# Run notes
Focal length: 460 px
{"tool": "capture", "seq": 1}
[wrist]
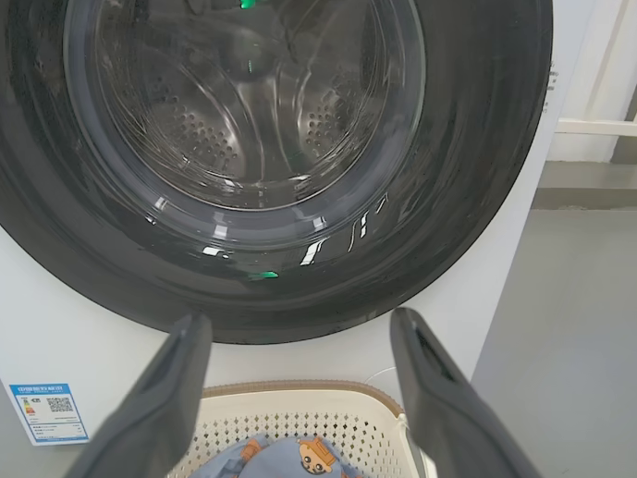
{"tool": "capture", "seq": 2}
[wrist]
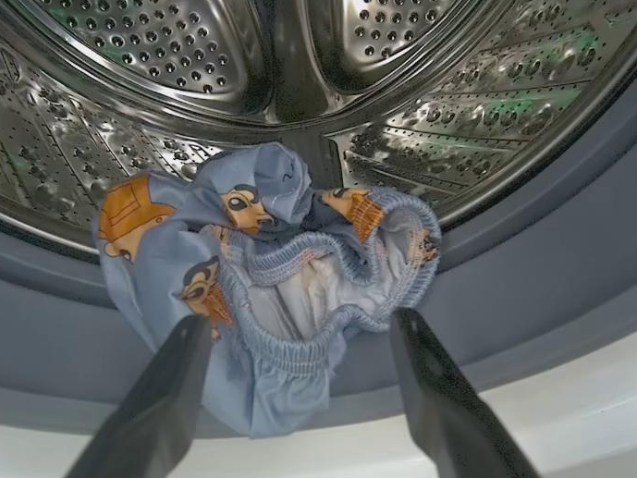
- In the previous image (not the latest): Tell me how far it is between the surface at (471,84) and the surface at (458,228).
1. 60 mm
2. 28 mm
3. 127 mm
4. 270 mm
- 3
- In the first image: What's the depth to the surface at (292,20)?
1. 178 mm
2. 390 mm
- 2
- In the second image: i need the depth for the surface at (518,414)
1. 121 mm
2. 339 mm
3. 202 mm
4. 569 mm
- 3
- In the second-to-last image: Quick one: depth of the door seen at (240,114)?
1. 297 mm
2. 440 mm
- 2
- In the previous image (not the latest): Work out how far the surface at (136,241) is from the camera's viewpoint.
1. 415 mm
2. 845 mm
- 1
